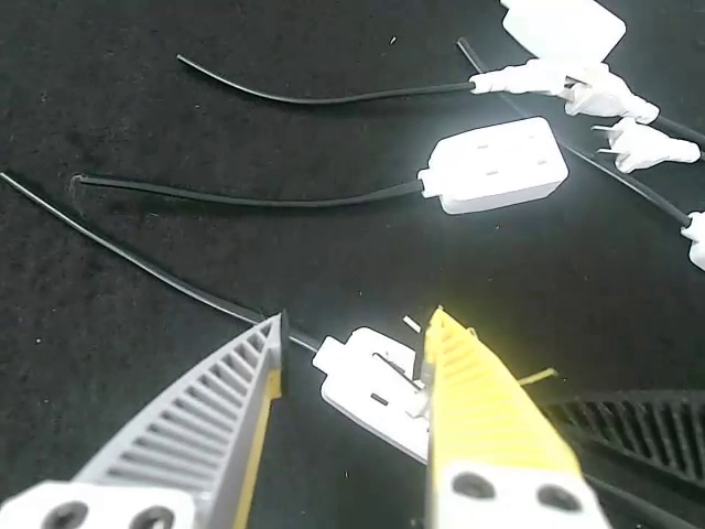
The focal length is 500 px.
the point at (661,412) or the white outlet socket at (496,165) farther away: The white outlet socket at (496,165).
more remote of the loose two-prong plug at (630,144) and the point at (442,356): The loose two-prong plug at (630,144).
the point at (554,268) depth estimate: 210 mm.
further back: the point at (697,81) or the point at (271,389): The point at (697,81).
depth at the point at (571,408): 121 mm.
the point at (294,256) distance to camera: 195 mm.
